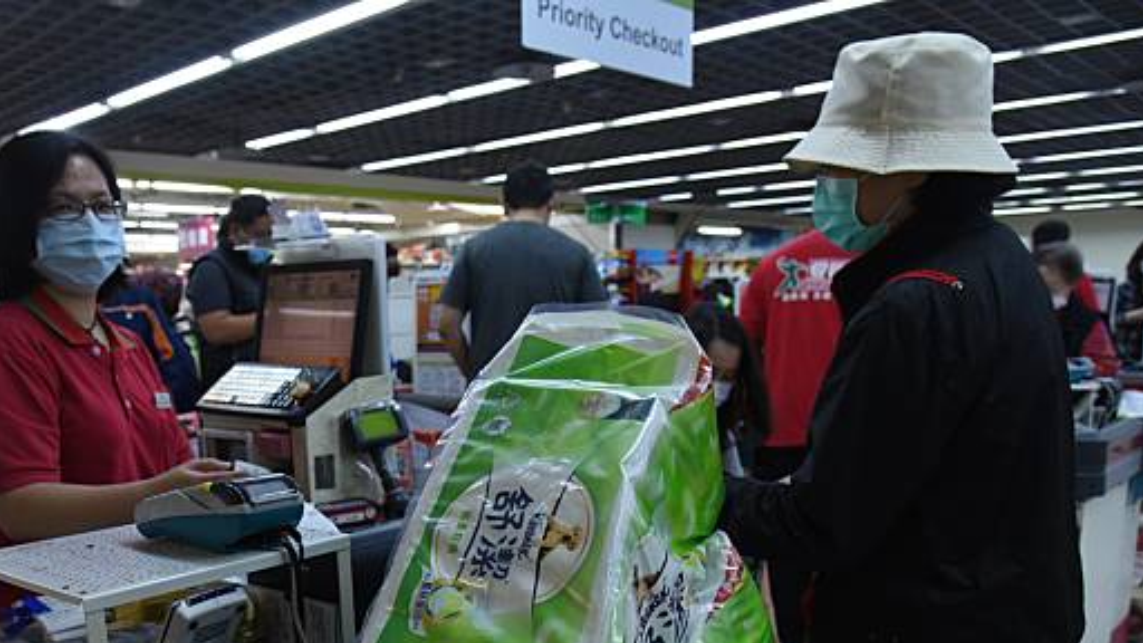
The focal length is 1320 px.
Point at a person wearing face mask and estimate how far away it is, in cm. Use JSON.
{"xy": [52, 373], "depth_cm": 194.8}
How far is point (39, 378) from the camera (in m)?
1.92
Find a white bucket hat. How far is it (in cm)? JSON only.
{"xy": [907, 110], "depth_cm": 178.1}
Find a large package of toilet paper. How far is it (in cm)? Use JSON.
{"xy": [534, 621], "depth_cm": 125.2}
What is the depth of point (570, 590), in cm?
125.3
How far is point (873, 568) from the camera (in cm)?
183.3
